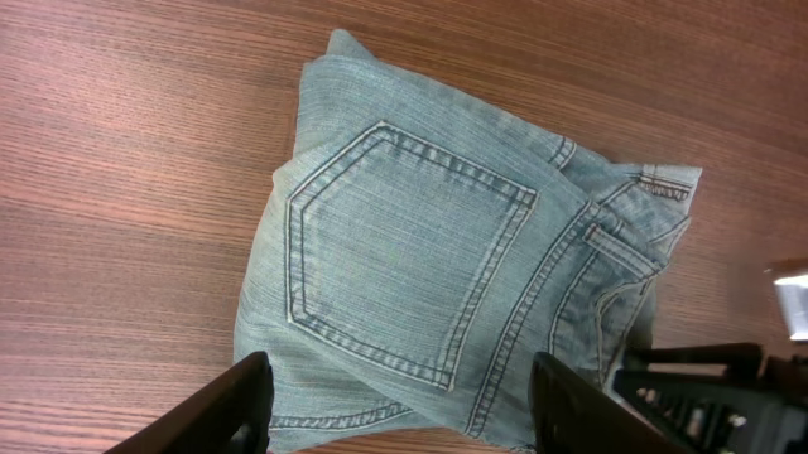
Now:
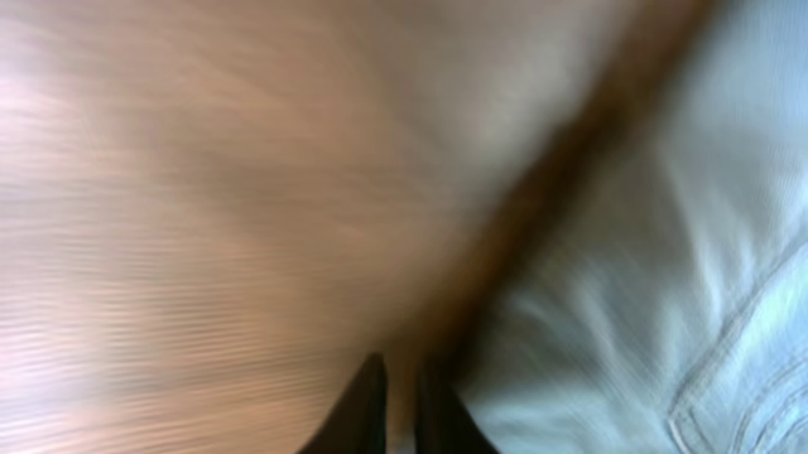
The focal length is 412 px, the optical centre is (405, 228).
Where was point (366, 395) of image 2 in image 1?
on the gripper
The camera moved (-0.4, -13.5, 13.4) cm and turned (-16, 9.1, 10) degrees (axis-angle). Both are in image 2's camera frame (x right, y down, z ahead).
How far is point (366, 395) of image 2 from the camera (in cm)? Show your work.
Match in image 1: it moves with the camera, so can't triangulate
Estimated depth ≈ 7.3 cm
